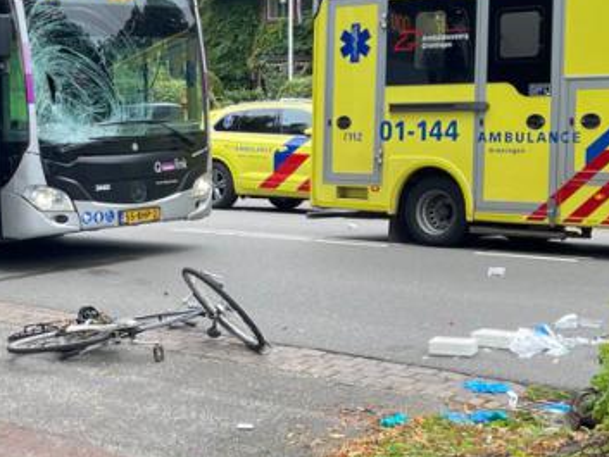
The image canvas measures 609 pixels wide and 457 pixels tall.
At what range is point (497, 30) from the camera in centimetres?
1290

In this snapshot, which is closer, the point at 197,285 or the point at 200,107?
the point at 197,285

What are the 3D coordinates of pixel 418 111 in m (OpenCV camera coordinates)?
(1.24, -1.29, 13.52)

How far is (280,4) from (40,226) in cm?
3636

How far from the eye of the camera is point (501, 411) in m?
6.53

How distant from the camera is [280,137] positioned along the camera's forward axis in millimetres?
18969

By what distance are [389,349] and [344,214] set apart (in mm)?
9132

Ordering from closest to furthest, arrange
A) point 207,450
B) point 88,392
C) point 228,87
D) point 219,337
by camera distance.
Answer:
point 207,450
point 88,392
point 219,337
point 228,87

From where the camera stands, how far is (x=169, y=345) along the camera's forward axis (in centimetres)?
822

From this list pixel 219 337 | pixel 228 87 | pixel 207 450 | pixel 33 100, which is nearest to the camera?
pixel 207 450

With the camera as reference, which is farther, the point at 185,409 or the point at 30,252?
the point at 30,252

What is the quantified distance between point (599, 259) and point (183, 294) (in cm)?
459

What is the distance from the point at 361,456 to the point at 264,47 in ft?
138

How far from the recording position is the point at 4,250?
13628 mm

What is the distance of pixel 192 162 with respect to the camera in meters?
12.9

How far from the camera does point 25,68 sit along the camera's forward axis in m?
11.4

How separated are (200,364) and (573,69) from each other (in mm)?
6342

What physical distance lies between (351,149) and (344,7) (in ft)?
5.34

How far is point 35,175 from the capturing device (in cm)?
1160

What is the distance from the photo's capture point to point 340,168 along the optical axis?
14.2 meters

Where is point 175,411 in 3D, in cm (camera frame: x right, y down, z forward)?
(-71, 100, 659)

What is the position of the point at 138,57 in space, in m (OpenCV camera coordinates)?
(-1.69, -1.75, 12.29)

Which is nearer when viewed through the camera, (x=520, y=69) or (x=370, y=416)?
(x=370, y=416)
